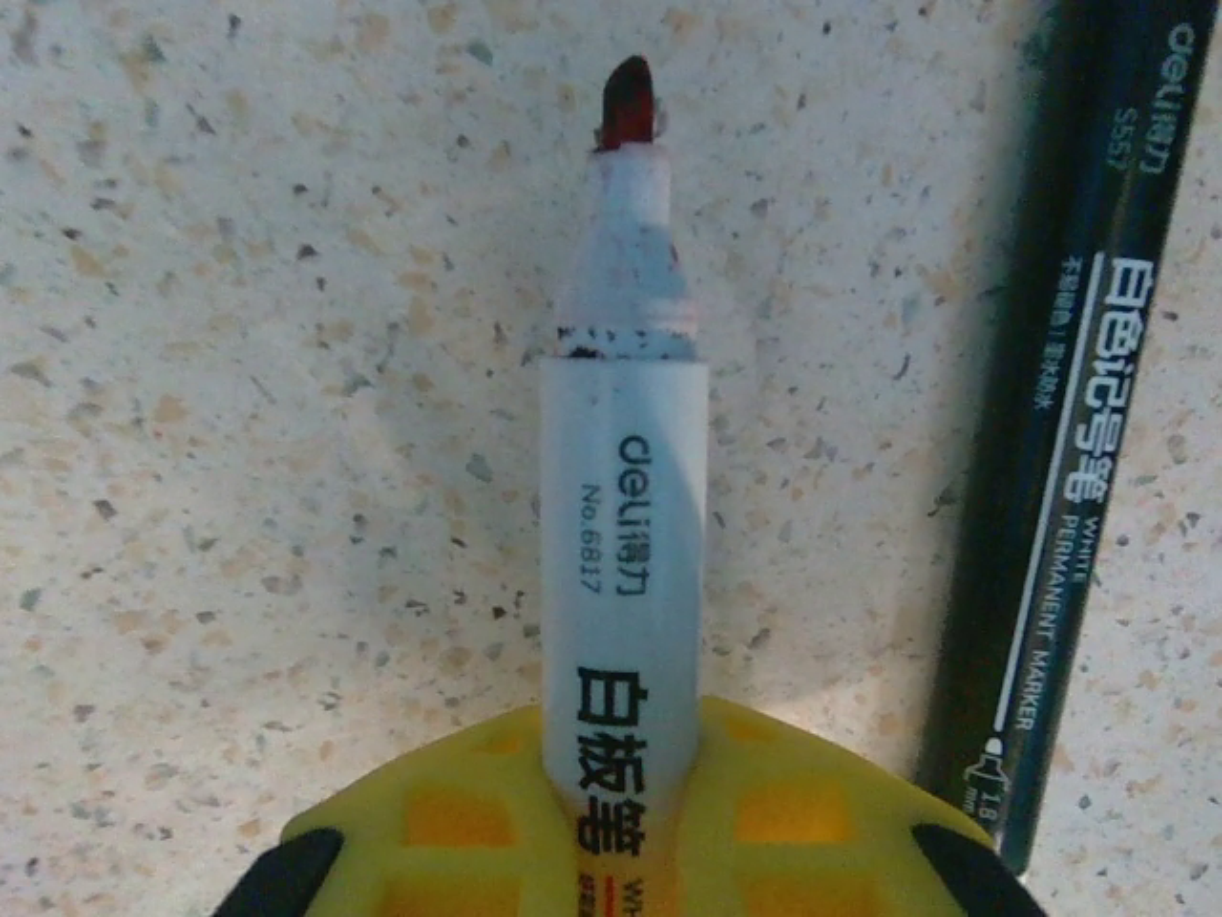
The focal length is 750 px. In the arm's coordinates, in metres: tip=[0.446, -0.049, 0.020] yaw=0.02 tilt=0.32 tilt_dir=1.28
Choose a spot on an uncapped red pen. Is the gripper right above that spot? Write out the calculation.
Uncapped red pen: pixel (625, 497)
Going straight down, the gripper lands at: (624, 743)
Error right in the image ~ -0.002 m
Error up in the image ~ 0.036 m
Image right, in the arm's axes = (cos(yaw), sin(yaw)) = (cos(0.02), sin(0.02)) = (1.000, 0.020)
Image up, in the arm's axes = (-sin(yaw), cos(yaw)) = (-0.020, 1.000)
Move = error right * image right + error up * image up = -0.002 * (1.000, 0.020) + 0.036 * (-0.020, 1.000) = (-0.003, 0.036) m
New position = tip + move = (0.446, -0.049) + (-0.003, 0.036) = (0.443, -0.013) m
Length of the move = sqrt((-0.003)**2 + 0.036**2) = 0.036 m
Lined up (within 0.02 m)? 0.036 >= 0.02, so no
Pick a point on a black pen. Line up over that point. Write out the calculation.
Black pen: pixel (1060, 423)
Going straight down, the gripper lands at: (624, 743)
Error right in the image ~ 0.049 m
Error up in the image ~ 0.040 m
Image right, in the arm's axes = (cos(yaw), sin(yaw)) = (cos(0.02), sin(0.02)) = (1.000, 0.020)
Image up, in the arm's axes = (-sin(yaw), cos(yaw)) = (-0.020, 1.000)
Move = error right * image right + error up * image up = 0.049 * (1.000, 0.020) + 0.040 * (-0.020, 1.000) = (0.048, 0.041) m
New position = tip + move = (0.446, -0.049) + (0.048, 0.041) = (0.494, -0.008) m
Length of the move = sqrt(0.048**2 + 0.041**2) = 0.063 m
Lined up before moving (within 0.02 m)? 0.063 >= 0.02, so no
